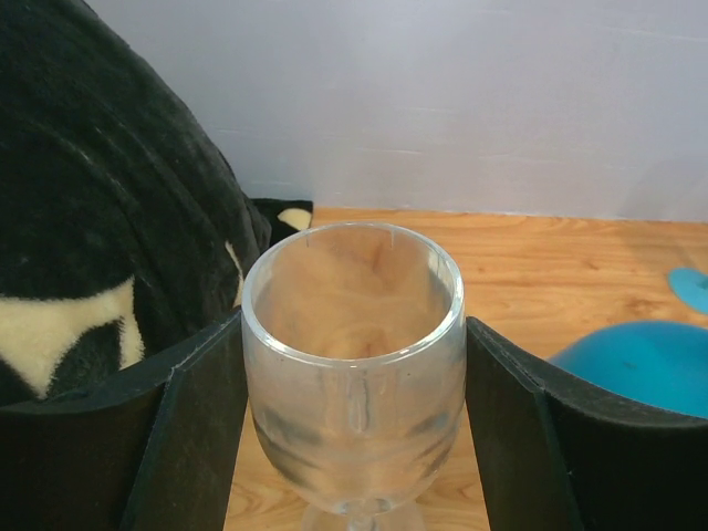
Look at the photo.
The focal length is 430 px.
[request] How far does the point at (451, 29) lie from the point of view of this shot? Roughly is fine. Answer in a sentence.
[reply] The distance between the lens and the point at (451, 29) is 0.39 m.
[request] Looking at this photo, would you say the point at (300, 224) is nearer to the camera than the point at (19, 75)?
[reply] No
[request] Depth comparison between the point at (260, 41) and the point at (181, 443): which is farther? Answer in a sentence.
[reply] Of the point at (260, 41) and the point at (181, 443), the one sitting further away is the point at (260, 41).
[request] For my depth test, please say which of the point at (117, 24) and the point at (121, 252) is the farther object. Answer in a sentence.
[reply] Of the point at (117, 24) and the point at (121, 252), the more remote from the camera is the point at (117, 24).
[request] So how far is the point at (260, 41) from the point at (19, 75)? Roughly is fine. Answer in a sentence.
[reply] The real-world distance between the point at (260, 41) and the point at (19, 75) is approximately 0.25 m.
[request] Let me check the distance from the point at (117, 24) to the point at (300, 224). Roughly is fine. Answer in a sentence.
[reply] Measured in 3D, the distance from the point at (117, 24) to the point at (300, 224) is 0.24 m.
